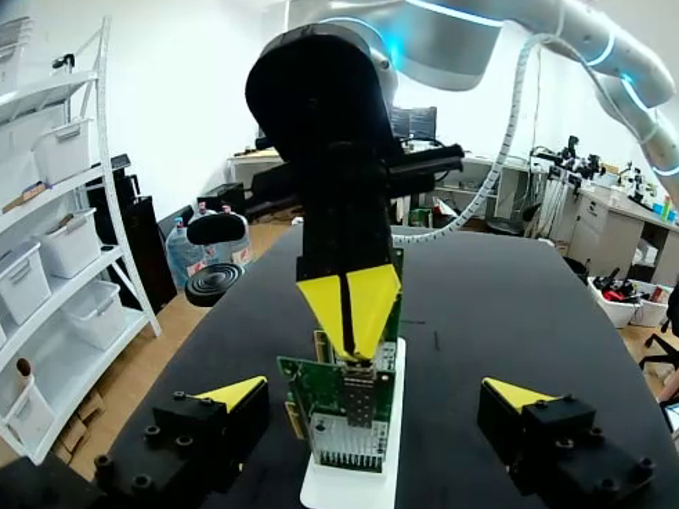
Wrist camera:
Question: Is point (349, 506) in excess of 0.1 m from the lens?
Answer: yes

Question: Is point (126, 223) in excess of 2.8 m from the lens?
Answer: no

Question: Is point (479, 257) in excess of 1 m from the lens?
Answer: no

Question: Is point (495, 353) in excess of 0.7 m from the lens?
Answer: no

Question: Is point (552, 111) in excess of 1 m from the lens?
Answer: yes

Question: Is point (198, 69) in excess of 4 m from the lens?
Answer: no

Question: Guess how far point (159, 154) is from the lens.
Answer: ~1.87 m

